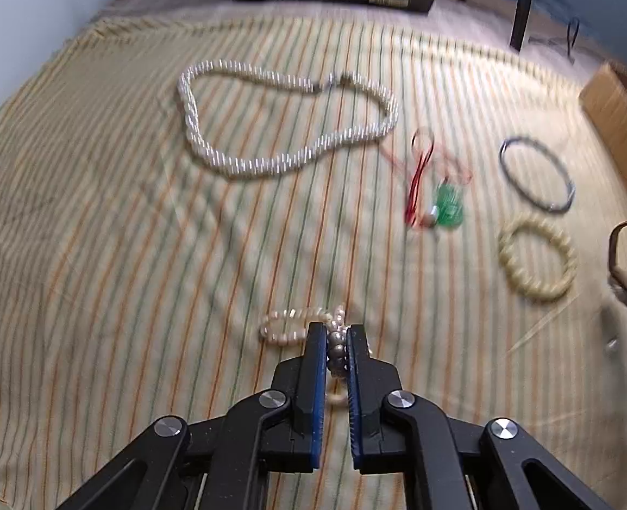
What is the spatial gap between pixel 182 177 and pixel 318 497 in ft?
0.606

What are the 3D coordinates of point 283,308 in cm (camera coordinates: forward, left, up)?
(16.0, 1.5, -2.5)

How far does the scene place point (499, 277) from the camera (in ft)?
0.566

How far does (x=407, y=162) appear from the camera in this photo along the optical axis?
7.87 inches

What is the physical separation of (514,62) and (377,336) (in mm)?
320

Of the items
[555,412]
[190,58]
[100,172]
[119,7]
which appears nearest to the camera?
[555,412]

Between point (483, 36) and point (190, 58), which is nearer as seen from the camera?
point (190, 58)

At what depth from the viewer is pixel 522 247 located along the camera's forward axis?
7.12 inches

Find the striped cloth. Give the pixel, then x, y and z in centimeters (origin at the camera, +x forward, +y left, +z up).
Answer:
(126, 243), at (16.6, 10.4, 0.6)

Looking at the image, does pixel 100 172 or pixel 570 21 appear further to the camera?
pixel 570 21

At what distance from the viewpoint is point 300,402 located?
80 millimetres

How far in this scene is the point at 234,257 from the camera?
0.168 m

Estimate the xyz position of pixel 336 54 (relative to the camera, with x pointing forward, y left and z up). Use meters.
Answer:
(0.242, -0.017, 0.166)

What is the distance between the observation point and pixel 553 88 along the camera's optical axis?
261mm

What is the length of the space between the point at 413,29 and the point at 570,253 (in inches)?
10.44

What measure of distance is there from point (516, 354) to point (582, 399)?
0.064 m

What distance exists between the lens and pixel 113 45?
0.240m

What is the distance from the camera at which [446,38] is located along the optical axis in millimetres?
274
